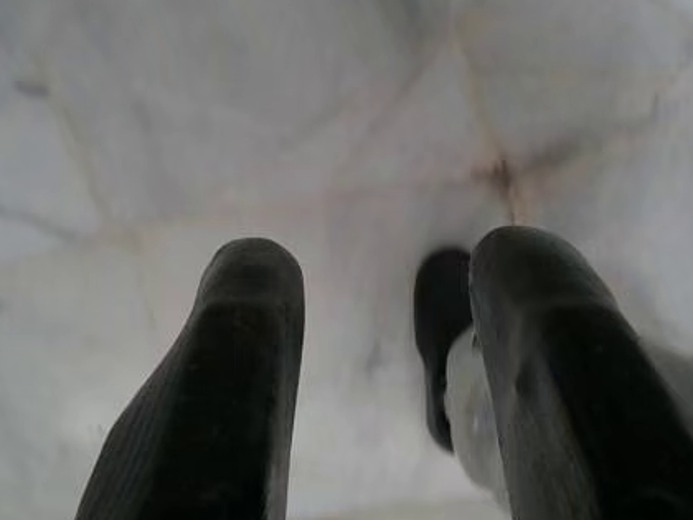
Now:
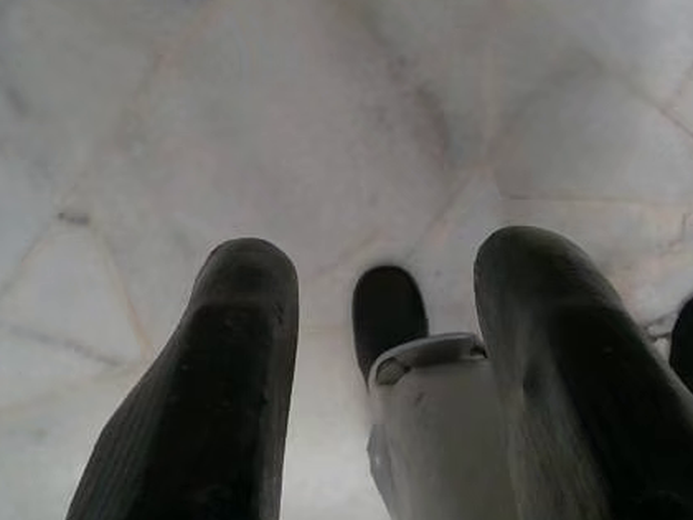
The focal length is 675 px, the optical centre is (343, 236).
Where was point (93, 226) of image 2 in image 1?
[51, 97]
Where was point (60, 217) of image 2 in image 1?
[17, 87]
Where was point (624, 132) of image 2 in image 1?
[597, 6]
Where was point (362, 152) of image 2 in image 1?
[327, 22]
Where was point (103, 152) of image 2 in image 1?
[61, 19]
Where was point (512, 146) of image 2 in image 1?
[481, 17]
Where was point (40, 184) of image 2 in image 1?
out of view
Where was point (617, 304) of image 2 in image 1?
on the gripper
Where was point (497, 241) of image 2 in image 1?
on the gripper
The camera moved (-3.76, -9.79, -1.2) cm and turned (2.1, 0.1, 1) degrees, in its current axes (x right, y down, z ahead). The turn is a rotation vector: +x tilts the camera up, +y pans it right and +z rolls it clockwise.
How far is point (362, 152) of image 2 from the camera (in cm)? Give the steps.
Match in image 1: (327, 22)
Lens distortion: small
Without the rotation = (327, 22) rotated by (-2.1, -0.1, -1) degrees = (323, 49)
Disparity in y = 49 - 152 = -103 px
Pixels from centre = 49 - 236 = -187 px
Depth = (focal length * move down - pixels from centre * move ahead) / disparity = (675 * (-9.79) - (-187) * (-1.2)) / (-103) = (-6608.25 - 224.4) / (-103) = -6832.65 / (-103) = 66.3 cm
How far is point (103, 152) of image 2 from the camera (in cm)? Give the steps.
Match in image 1: (61, 19)
Lens distortion: small
Without the rotation = (61, 19) rotated by (-2.1, -0.1, -1) degrees = (59, 51)
Disparity in y = 51 - 152 = -101 px
Pixels from centre = 51 - 236 = -185 px
Depth = (focal length * move down - pixels from centre * move ahead) / disparity = (675 * (-9.79) - (-185) * (-1.2)) / (-101) = (-6608.25 - 222) / (-101) = -6830.25 / (-101) = 67.6 cm
